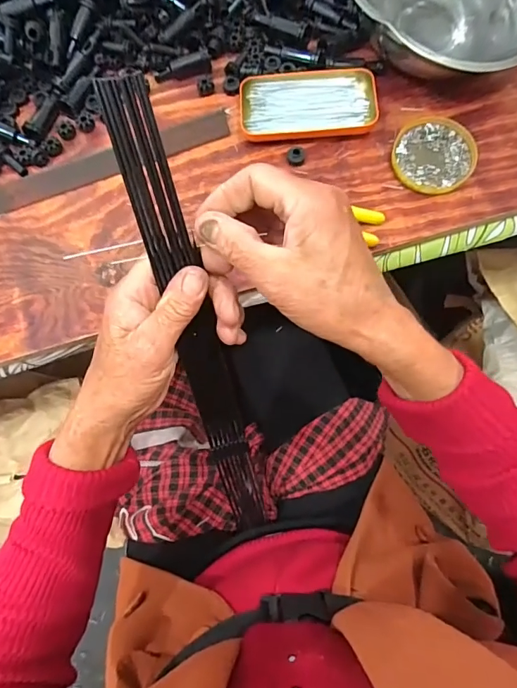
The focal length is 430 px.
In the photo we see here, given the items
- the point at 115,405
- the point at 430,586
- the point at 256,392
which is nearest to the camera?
the point at 115,405

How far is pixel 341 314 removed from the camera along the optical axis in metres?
0.23

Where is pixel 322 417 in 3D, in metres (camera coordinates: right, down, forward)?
(0.078, 0.090, 0.529)

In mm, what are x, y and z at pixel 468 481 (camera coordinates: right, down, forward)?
(138, 90, 284)

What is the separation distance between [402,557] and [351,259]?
0.33 metres

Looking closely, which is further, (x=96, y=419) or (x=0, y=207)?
(x=0, y=207)

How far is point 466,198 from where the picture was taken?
0.45m

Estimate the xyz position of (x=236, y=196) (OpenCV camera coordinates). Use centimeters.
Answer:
(-1.3, -8.7, 25.5)

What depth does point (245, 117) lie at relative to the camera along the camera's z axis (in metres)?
0.48

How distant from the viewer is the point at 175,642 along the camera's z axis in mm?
371

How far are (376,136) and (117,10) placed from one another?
32.9 centimetres

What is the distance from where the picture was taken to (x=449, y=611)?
1.128 feet

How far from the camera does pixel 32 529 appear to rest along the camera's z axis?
283 millimetres

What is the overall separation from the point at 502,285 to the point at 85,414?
634 millimetres

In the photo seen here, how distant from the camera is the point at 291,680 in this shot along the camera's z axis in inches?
9.18

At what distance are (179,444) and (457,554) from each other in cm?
34.2

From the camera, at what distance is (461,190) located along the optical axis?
457 mm

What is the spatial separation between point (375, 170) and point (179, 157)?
0.21 m

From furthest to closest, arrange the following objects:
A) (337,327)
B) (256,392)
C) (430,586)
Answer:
1. (256,392)
2. (430,586)
3. (337,327)

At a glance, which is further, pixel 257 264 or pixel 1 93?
pixel 1 93

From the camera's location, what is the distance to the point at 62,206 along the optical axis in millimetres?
469

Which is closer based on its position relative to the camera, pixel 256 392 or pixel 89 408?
pixel 89 408

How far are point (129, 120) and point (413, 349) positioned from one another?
191mm
